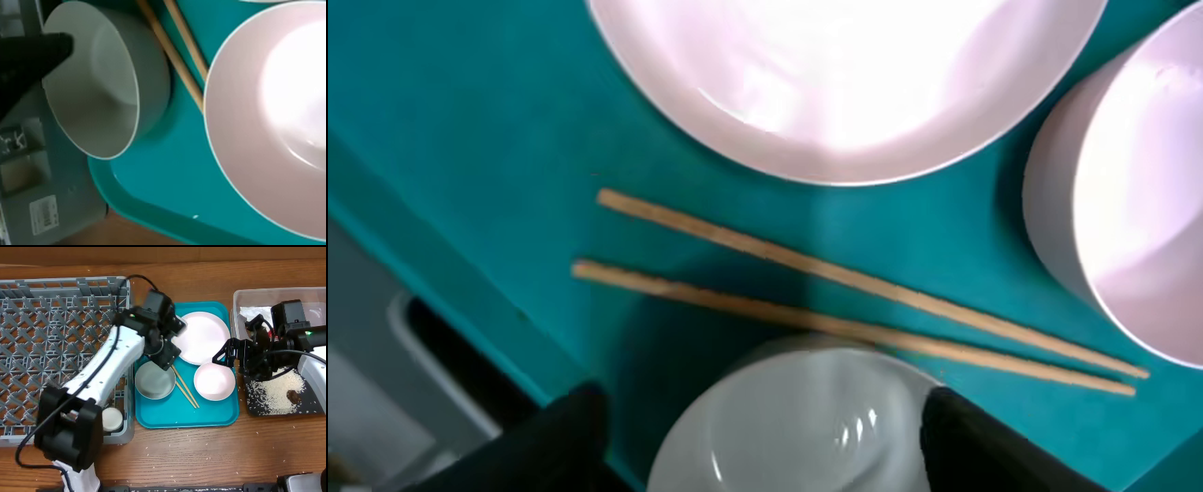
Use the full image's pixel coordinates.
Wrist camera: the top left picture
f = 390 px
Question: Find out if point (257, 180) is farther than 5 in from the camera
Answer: Yes

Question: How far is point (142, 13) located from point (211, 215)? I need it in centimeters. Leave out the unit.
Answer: 16.6

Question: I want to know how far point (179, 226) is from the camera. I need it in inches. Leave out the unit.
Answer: 12.9

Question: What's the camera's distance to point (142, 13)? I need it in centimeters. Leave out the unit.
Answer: 29.6

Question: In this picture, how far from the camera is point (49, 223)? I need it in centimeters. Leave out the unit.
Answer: 37.1

